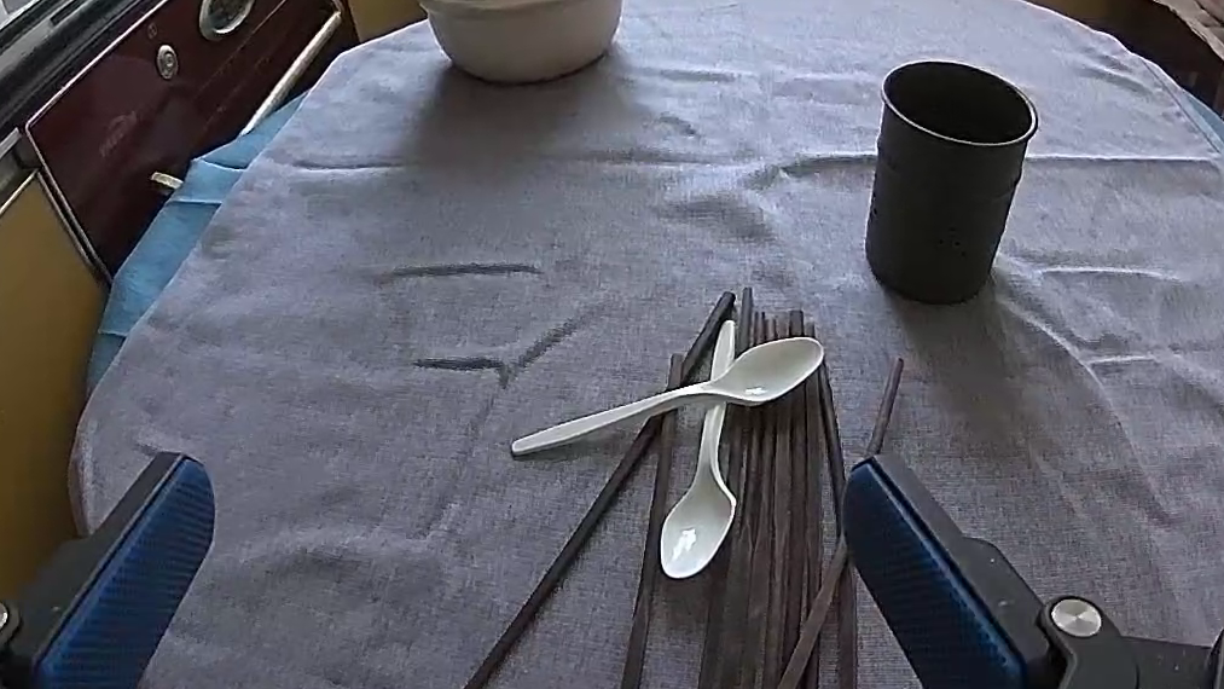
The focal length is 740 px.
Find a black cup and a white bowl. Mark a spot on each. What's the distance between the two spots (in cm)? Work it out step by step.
Black cup: at (923, 216), depth: about 32.0 cm
White bowl: at (494, 36), depth: about 54.2 cm
Offset across the image: about 25.7 cm
Depth offset = 54.2 - 32.0 = 22.2 cm
Distance = sqrt(offset across the image^2 + depth offset^2) = sqrt(25.7^2 + 22.2^2) = 34.0 cm
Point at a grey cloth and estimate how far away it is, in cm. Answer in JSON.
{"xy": [447, 265], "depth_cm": 42.9}
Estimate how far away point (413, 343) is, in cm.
38.3
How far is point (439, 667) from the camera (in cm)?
25.0
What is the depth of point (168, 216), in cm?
50.3
